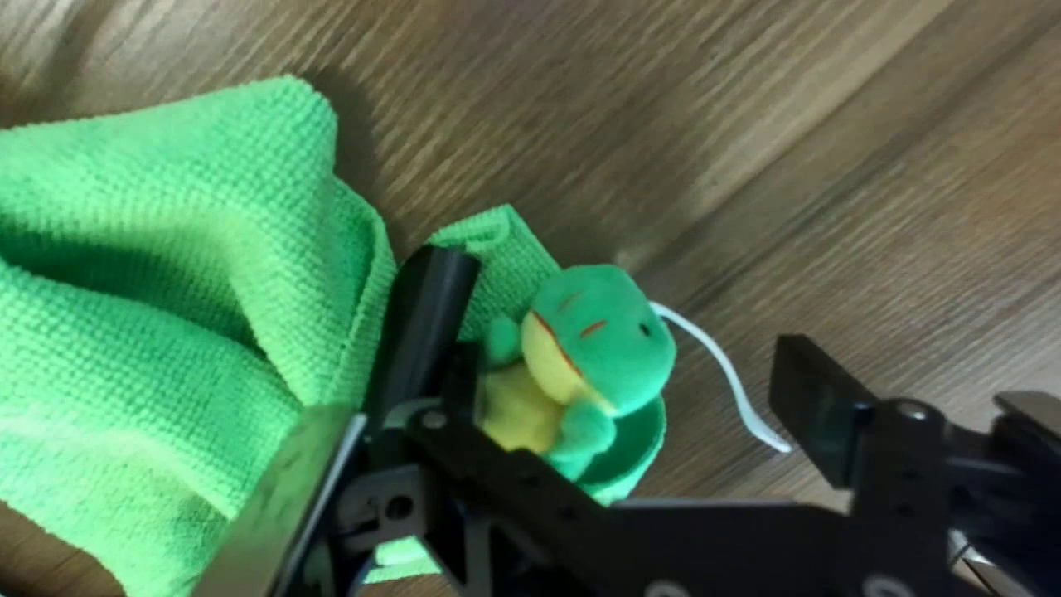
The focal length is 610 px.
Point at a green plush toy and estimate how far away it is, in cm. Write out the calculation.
Location: (580, 361)
Opposite edges: (522, 319), (619, 416)
Size in the image = sqrt((619 - 522)^2 + (416 - 319)^2) = 137 px
Real size ≈ 3.2 cm
Distance from the camera = focal length * real size / size in the image = 610 * 3.2 / 137 = 14.2 cm
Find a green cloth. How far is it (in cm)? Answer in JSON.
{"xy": [196, 259], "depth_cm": 14.4}
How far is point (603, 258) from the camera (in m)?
0.17
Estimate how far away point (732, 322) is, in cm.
18.4
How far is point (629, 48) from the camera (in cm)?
14.7
